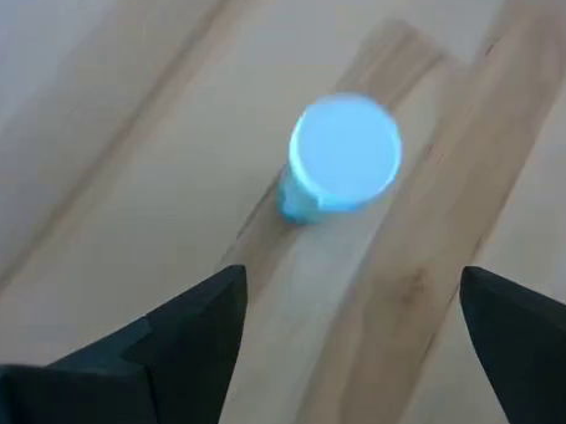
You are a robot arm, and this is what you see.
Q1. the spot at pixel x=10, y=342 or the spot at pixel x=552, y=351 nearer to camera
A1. the spot at pixel x=552, y=351

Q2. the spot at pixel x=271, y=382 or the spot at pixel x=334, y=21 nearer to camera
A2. the spot at pixel x=271, y=382

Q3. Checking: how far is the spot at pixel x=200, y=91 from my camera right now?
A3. 154 millimeters

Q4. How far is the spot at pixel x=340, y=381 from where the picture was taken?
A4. 145 millimeters

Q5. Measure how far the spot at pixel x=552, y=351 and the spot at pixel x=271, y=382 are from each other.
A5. 99 millimeters

